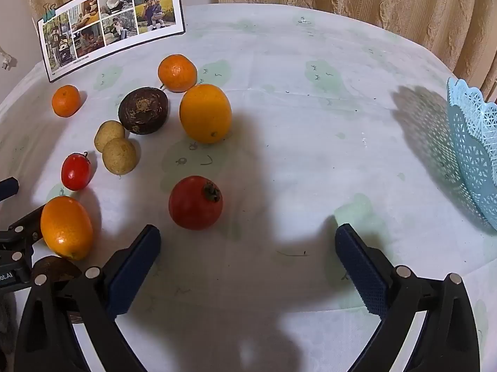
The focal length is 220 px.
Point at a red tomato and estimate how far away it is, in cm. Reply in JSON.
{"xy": [196, 199], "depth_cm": 10.2}
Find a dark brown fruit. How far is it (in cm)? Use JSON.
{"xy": [143, 110], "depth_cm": 15.1}
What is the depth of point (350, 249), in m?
0.087
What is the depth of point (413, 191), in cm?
12.4
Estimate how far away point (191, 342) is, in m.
0.079
